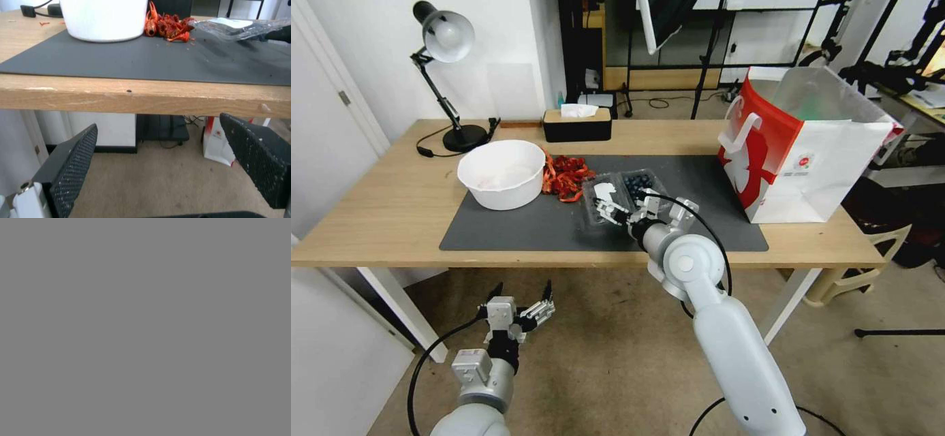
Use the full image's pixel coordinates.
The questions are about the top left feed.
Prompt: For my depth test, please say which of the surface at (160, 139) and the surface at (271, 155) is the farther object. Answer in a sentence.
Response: The surface at (160, 139) is deeper.

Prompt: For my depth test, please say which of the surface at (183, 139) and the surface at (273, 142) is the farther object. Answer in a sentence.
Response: The surface at (183, 139) is deeper.

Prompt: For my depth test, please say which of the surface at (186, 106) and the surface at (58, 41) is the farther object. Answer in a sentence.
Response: The surface at (58, 41) is deeper.

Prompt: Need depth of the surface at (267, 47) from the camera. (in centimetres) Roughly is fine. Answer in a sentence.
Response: The camera is 34 cm from the surface at (267, 47).

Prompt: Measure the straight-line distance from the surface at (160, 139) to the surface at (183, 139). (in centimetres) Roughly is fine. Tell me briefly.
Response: Best guess: 19 cm.

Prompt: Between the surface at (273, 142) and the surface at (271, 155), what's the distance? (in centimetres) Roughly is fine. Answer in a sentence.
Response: I get 1 cm.

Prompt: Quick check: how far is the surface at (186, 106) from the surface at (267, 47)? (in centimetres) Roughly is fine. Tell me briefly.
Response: About 30 cm.

